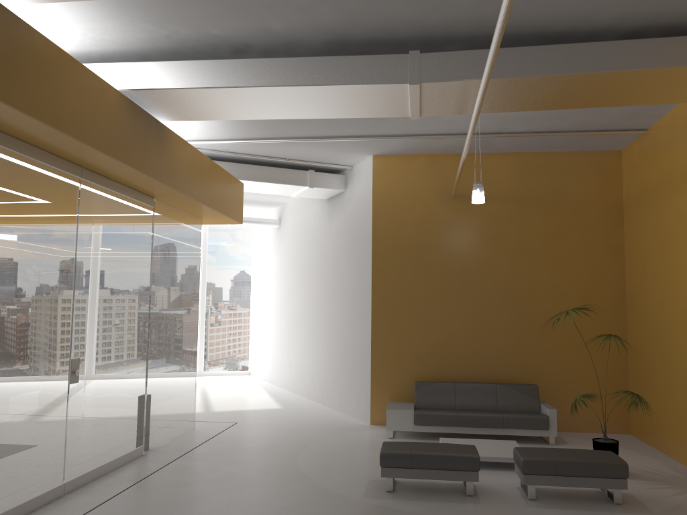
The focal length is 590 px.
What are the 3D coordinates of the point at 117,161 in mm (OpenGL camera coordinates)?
(-2245, 951, -5915)

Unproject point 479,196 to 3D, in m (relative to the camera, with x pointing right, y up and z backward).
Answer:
(1.76, 0.79, -7.70)

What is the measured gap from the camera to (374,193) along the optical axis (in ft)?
33.0

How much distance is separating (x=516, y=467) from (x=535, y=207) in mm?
4755

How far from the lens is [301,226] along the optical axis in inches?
531

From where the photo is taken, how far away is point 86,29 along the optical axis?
5725 mm

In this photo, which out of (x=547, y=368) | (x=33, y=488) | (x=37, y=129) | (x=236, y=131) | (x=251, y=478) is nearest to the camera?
(x=37, y=129)

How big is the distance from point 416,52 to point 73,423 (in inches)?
197

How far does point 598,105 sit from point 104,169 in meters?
5.27

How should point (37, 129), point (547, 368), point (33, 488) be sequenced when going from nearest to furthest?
point (37, 129), point (33, 488), point (547, 368)

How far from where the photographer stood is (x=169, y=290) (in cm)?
829

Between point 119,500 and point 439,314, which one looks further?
point 439,314

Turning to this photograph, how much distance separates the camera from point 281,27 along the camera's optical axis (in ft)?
18.4

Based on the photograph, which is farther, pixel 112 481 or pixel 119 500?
pixel 112 481

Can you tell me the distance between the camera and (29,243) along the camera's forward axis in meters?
5.33

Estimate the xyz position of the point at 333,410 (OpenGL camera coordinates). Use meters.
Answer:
(-0.19, -2.86, -11.08)

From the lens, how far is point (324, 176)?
11018 millimetres

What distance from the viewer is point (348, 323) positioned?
10746mm

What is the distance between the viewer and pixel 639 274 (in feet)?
29.0

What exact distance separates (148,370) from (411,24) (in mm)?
5239

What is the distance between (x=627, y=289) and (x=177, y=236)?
6943mm

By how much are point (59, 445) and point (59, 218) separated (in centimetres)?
220

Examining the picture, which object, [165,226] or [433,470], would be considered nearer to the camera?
[433,470]
